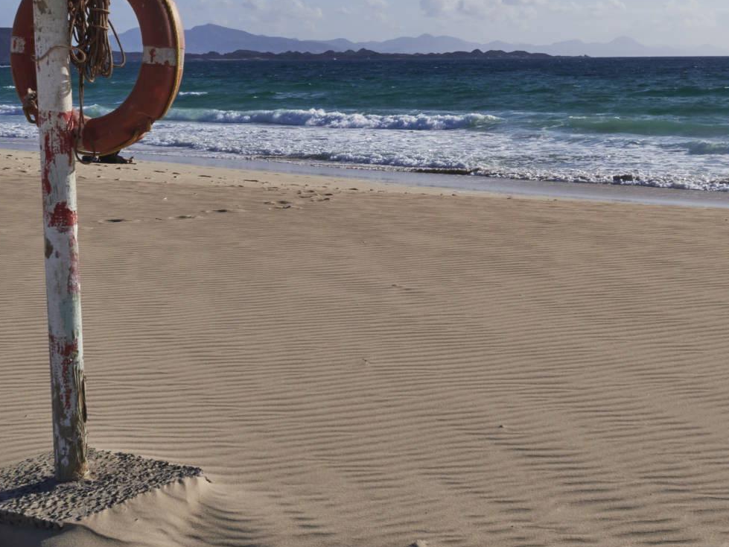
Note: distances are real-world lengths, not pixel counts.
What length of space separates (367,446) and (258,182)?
403 inches

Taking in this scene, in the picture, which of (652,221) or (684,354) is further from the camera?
(652,221)

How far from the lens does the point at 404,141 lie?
23.7 m

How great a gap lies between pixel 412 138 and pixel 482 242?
52.2 feet

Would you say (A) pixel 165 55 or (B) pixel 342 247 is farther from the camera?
(B) pixel 342 247

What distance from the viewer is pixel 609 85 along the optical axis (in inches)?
1953

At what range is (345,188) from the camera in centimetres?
1366

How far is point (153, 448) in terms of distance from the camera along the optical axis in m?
4.53

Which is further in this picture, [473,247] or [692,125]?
[692,125]

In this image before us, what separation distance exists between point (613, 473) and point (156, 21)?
2746 millimetres

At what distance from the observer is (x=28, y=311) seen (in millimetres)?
6738

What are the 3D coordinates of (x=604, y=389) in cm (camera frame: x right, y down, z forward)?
(135, 65, 528)

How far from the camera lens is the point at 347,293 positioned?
729 centimetres

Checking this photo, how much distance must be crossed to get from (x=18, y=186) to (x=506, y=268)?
24.6 ft

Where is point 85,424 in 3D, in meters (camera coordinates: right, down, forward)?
(-1.13, 0.61, 3.83)

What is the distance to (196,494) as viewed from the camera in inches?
155

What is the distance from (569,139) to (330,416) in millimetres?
20155

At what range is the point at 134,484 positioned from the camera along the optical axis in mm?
3865

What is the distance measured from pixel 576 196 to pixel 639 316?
8062 mm

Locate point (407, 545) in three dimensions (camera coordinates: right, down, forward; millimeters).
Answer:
(166, 1035, 3635)

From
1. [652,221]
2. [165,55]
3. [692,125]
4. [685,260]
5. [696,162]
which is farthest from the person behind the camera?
[692,125]

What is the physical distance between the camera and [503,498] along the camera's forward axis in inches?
158

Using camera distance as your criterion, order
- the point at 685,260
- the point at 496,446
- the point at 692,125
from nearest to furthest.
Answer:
the point at 496,446 < the point at 685,260 < the point at 692,125
